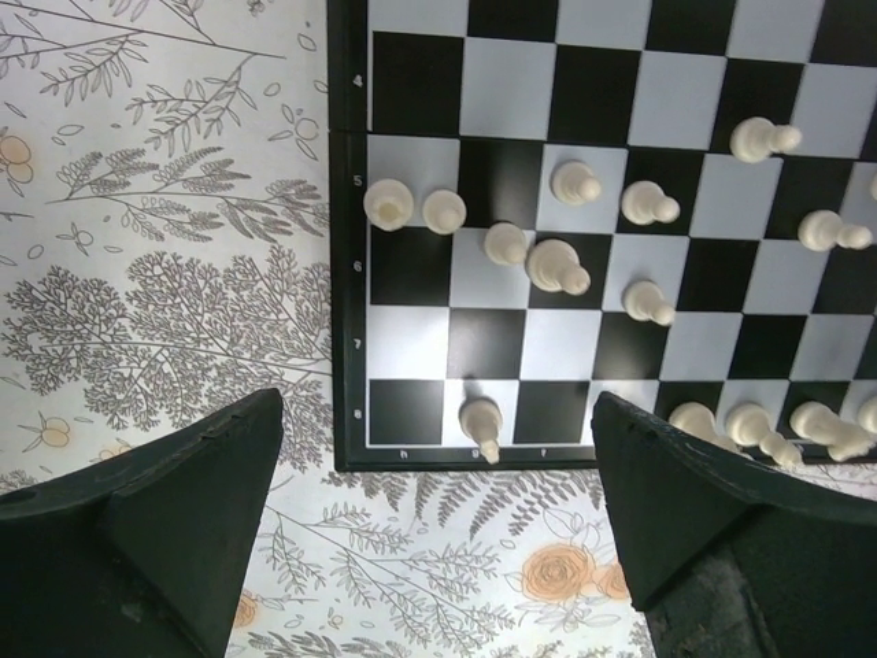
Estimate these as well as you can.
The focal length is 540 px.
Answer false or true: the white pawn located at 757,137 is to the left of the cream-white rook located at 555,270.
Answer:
False
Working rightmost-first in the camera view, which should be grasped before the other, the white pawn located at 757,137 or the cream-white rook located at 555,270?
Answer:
The white pawn
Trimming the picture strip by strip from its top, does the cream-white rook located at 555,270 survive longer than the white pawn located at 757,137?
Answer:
Yes
